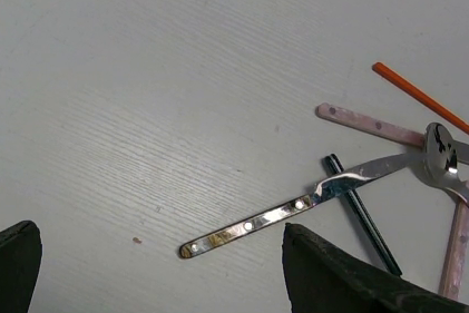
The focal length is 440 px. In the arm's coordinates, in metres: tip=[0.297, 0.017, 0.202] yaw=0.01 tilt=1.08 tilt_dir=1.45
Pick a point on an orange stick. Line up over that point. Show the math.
Orange stick: at (451, 117)
Spot straight below the gripper: (112, 249)
Error right in the picture ≈ 0.312 m
Error up in the picture ≈ 0.124 m
Picture right, in the arm's axes = (cos(yaw), sin(yaw)) = (cos(0.01), sin(0.01)) = (1.000, 0.010)
Picture up, in the arm's axes = (-sin(yaw), cos(yaw)) = (-0.010, 1.000)
Move = error right × picture right + error up × picture up = 0.312 × (1.000, 0.010) + 0.124 × (-0.010, 1.000) = (0.311, 0.127) m
Target = tip + move = (0.297, 0.017) + (0.311, 0.127) = (0.608, 0.144) m
Length of the move = √(0.311² + 0.127²) = 0.336 m
Already lined up (within 0.02 m)? 0.336 ≥ 0.02, so no
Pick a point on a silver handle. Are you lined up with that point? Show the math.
Silver handle: at (261, 224)
Spot straight below the gripper: (112, 249)
Error right in the picture ≈ 0.119 m
Error up in the picture ≈ 0.021 m
Picture right, in the arm's axes = (cos(yaw), sin(yaw)) = (cos(0.01), sin(0.01)) = (1.000, 0.010)
Picture up, in the arm's axes = (-sin(yaw), cos(yaw)) = (-0.010, 1.000)
Move = error right × picture right + error up × picture up = 0.119 × (1.000, 0.010) + 0.021 × (-0.010, 1.000) = (0.119, 0.022) m
Target = tip + move = (0.297, 0.017) + (0.119, 0.022) = (0.416, 0.039) m
Length of the move = √(0.119² + 0.022²) = 0.121 m
Lined up (within 0.02 m)? 0.121 ≥ 0.02, so no
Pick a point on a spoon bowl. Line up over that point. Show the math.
Spoon bowl: at (439, 146)
Spot straight below the gripper: (112, 249)
Error right in the picture ≈ 0.277 m
Error up in the picture ≈ 0.089 m
Picture right, in the arm's axes = (cos(yaw), sin(yaw)) = (cos(0.01), sin(0.01)) = (1.000, 0.010)
Picture up, in the arm's axes = (-sin(yaw), cos(yaw)) = (-0.010, 1.000)
Move = error right × picture right + error up × picture up = 0.277 × (1.000, 0.010) + 0.089 × (-0.010, 1.000) = (0.276, 0.092) m
Target = tip + move = (0.297, 0.017) + (0.276, 0.092) = (0.573, 0.109) m
Length of the move = √(0.276² + 0.092²) = 0.291 m
Already lined up (within 0.02 m)? 0.291 ≥ 0.02, so no
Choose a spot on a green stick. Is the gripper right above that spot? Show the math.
Green stick: at (363, 217)
Spot straight below the gripper: (112, 249)
Error right in the picture ≈ 0.210 m
Error up in the picture ≈ 0.028 m
Picture right, in the arm's axes = (cos(yaw), sin(yaw)) = (cos(0.01), sin(0.01)) = (1.000, 0.010)
Picture up, in the arm's axes = (-sin(yaw), cos(yaw)) = (-0.010, 1.000)
Move = error right × picture right + error up × picture up = 0.210 × (1.000, 0.010) + 0.028 × (-0.010, 1.000) = (0.210, 0.030) m
Target = tip + move = (0.297, 0.017) + (0.210, 0.030) = (0.507, 0.047) m
Length of the move = √(0.210² + 0.030²) = 0.212 m
Lined up (within 0.02 m)? 0.212 ≥ 0.02, so no
